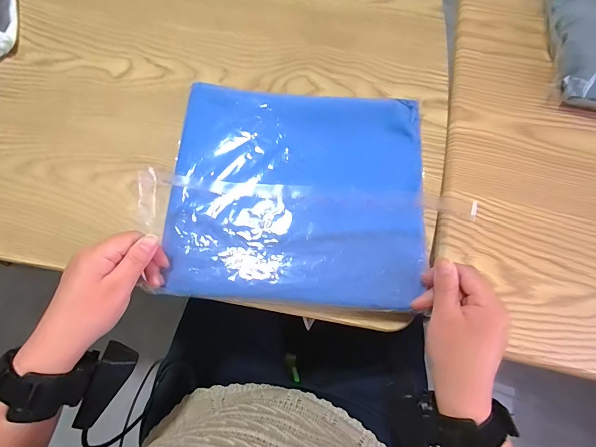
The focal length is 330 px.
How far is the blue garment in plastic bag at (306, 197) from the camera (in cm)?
34.1
